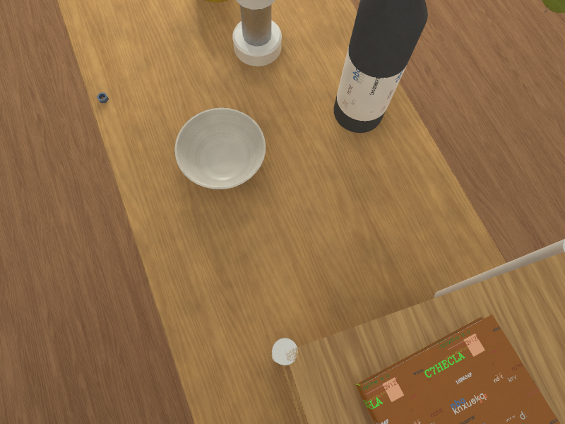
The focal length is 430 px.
**Depth check: is the spot at (341, 420) in front of the spot at (241, 56) from the camera's point of view?
A: No
B: Yes**
B

**Estimate how far from the lens the bowl at (219, 148) is.
A: 0.732m
B: 1.987m
C: 1.206m**
A

**Work out how far the spot at (304, 230) is from the camera's viewpoint.
A: 1.218m
B: 2.142m
C: 0.693m
D: 0.394m**
C

